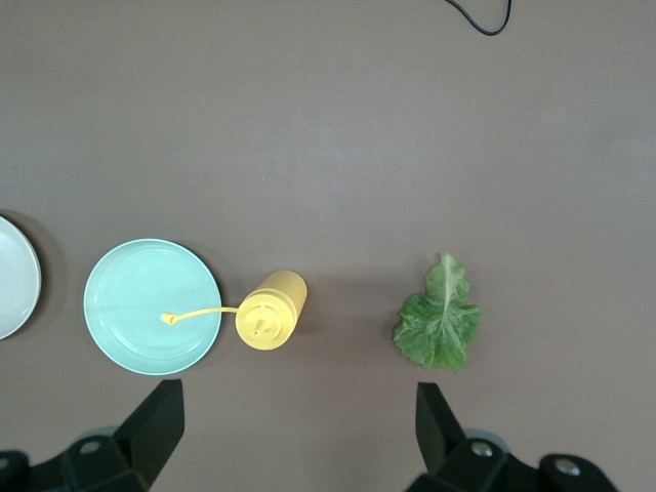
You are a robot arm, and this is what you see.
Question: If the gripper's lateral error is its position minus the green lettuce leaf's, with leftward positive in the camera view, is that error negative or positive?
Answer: positive

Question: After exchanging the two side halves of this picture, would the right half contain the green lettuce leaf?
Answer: no

